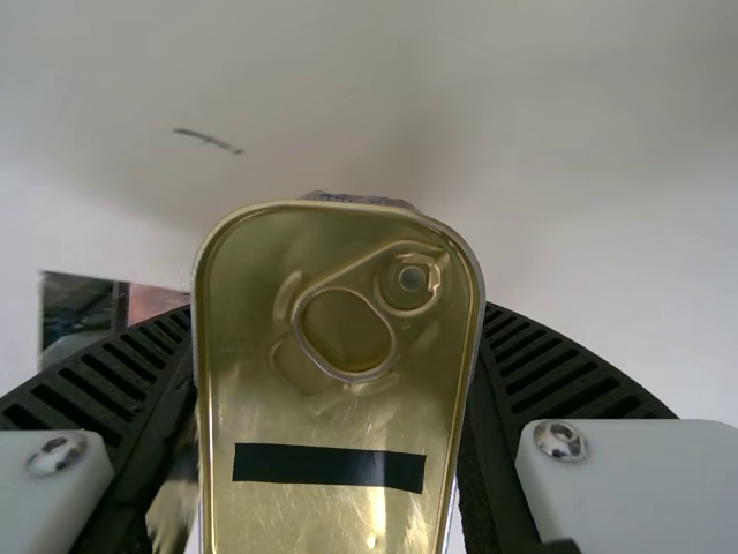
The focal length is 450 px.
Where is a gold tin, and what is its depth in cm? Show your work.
Position in the image: (339, 312)
Edges: (198, 377), (471, 377)
Span in the image = 471 - 198 = 273 px
Actual span ≈ 5.5 cm
Depth = focal length · actual span / span in the image = 450 · 5.5 / 273 = 9.1 cm
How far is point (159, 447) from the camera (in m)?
0.08
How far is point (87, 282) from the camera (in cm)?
15.7
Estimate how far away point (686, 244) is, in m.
0.18
